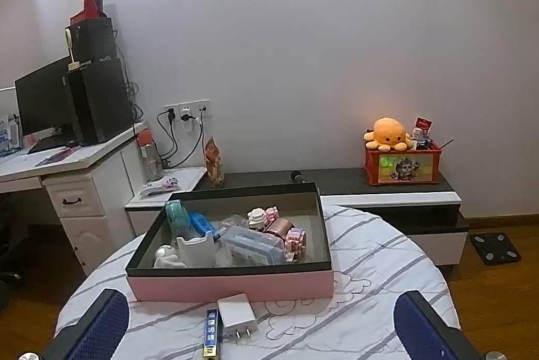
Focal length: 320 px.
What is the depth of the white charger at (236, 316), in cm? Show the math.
Physical size ≈ 3.8 cm
Edge pixels: (221, 320), (252, 312)
Apparent size = √((252 − 221)² + (320 − 312)²) = 32 px
Distance from the camera = focal length × physical size ÷ apparent size = 320 × 3.8 ÷ 32 = 38.0 cm
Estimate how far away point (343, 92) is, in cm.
135.2
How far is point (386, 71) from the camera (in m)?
1.269
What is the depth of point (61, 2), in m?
1.273
